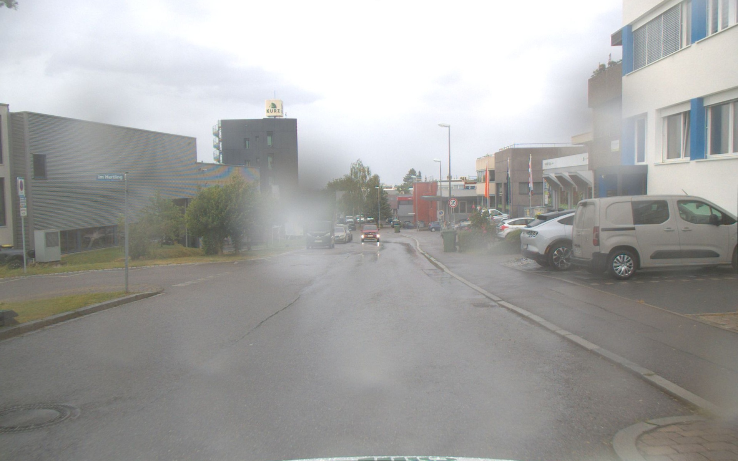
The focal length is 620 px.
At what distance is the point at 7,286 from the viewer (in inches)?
759

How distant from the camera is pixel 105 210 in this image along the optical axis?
42.8 m

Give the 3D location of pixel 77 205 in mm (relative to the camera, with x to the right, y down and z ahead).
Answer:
(-19152, -1312, 39898)

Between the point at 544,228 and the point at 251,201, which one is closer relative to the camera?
the point at 544,228

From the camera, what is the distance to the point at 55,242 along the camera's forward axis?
3261 cm

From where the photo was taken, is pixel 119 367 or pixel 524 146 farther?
pixel 524 146

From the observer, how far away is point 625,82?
23.1 m

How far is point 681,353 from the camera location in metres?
6.91

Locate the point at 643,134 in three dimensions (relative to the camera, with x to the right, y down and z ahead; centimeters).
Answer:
(992, -326, 2292)

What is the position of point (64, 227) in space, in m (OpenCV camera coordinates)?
(-19.35, 0.05, 38.64)

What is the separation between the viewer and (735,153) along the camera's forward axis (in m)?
16.6

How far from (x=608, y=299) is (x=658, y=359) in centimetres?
420

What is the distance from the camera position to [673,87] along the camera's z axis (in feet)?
63.4

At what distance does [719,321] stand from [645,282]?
4507 mm

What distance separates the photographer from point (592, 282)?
13.2m

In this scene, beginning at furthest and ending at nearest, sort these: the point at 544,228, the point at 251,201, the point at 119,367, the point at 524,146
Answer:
the point at 524,146, the point at 251,201, the point at 544,228, the point at 119,367

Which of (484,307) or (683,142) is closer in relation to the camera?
(484,307)

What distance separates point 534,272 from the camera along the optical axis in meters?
16.6

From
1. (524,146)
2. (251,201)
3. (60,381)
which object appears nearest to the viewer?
(60,381)

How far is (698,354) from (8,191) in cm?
3842

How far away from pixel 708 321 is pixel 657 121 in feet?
45.2

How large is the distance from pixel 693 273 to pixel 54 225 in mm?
35841

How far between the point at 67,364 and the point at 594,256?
1105 centimetres
